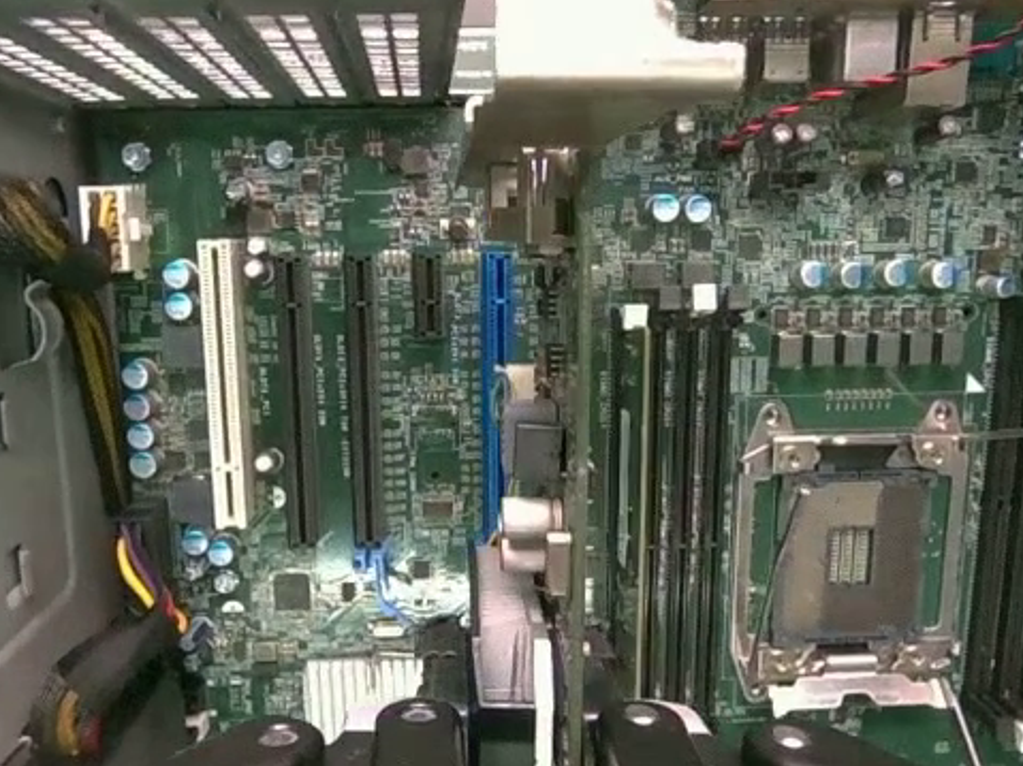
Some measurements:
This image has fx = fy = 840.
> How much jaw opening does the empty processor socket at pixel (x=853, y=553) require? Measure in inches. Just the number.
3.1
